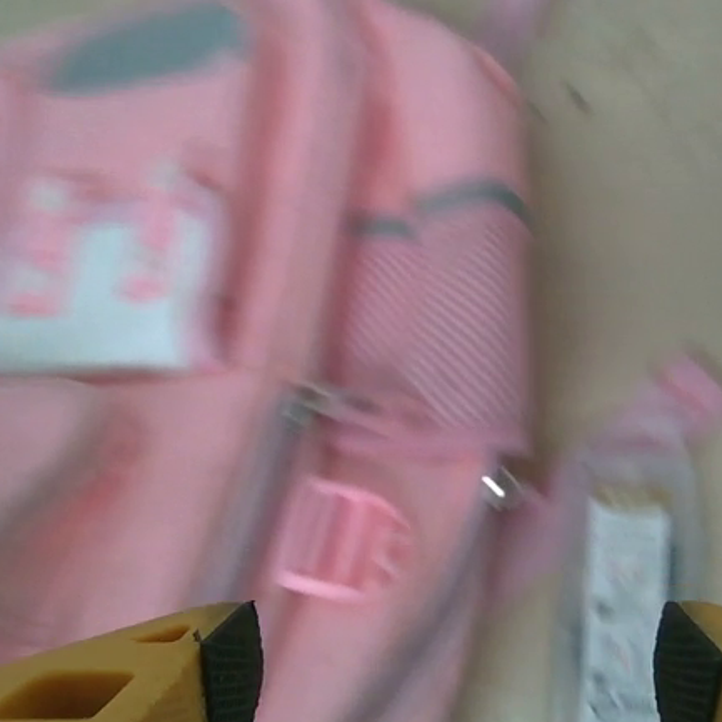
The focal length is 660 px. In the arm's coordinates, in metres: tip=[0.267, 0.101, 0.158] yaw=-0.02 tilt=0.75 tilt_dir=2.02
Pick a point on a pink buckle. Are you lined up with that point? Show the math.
Pink buckle: at (347, 541)
Where the gripper would land if lowered straight down: (618, 570)
Gap right in the image: about -0.070 m
Gap up in the image: about 0.010 m
Image right, in the arm's axes = (cos(yaw), sin(yaw)) = (cos(-0.02), sin(-0.02)) = (1.000, -0.020)
Image up, in the arm's axes = (-sin(yaw), cos(yaw)) = (0.020, 1.000)
Move = gap right * image right + gap up * image up = -0.070 * (1.000, -0.020) + 0.010 * (0.020, 1.000) = (-0.070, 0.011) m
New position = tip + move = (0.267, 0.101) + (-0.070, 0.011) = (0.197, 0.112) m
Length of the move = sqrt((-0.070)^2 + 0.011^2) = 0.071 m
Lined up (within 0.02 m)? 0.071 >= 0.02, so no
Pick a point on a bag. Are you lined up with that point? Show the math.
Bag: at (225, 229)
Where the gripper would land if lowered straight down: (618, 570)
Gap right in the image: about -0.118 m
Gap up in the image: about 0.114 m
Image right, in the arm's axes = (cos(yaw), sin(yaw)) = (cos(-0.02), sin(-0.02)) = (1.000, -0.020)
Image up, in the arm's axes = (-sin(yaw), cos(yaw)) = (0.020, 1.000)
Move = gap right * image right + gap up * image up = -0.118 * (1.000, -0.020) + 0.114 * (0.020, 1.000) = (-0.116, 0.116) m
New position = tip + move = (0.267, 0.101) + (-0.116, 0.116) = (0.151, 0.217) m
Length of the move = sqrt((-0.116)^2 + 0.116^2) = 0.164 m
Lined up (within 0.02 m)? 0.164 >= 0.02, so no
